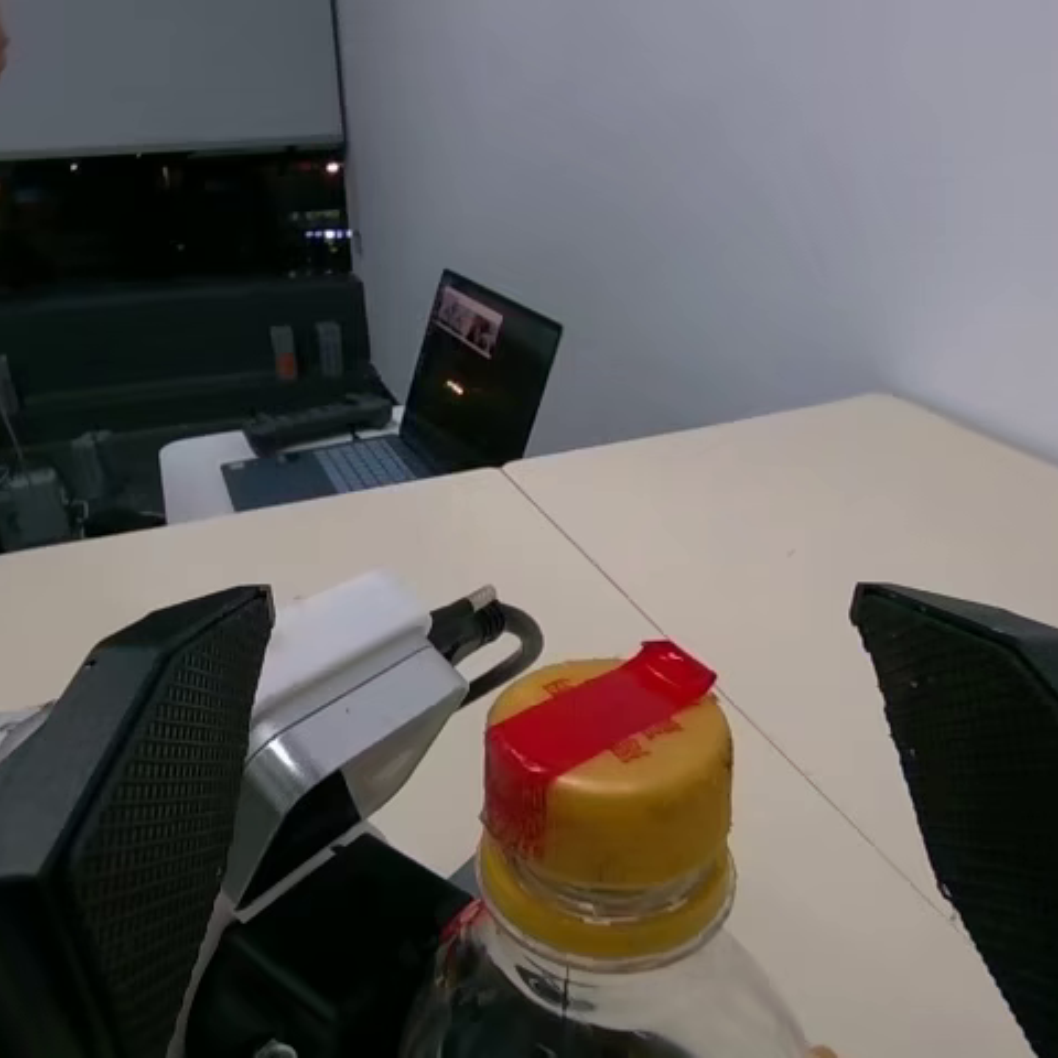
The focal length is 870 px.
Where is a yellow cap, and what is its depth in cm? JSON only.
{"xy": [635, 821], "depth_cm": 8.6}
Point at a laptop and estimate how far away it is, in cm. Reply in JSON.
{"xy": [490, 351], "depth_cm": 97.3}
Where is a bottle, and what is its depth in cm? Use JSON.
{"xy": [591, 948], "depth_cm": 9.3}
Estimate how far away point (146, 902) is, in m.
0.068
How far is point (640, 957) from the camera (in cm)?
9.3
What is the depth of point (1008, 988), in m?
0.077
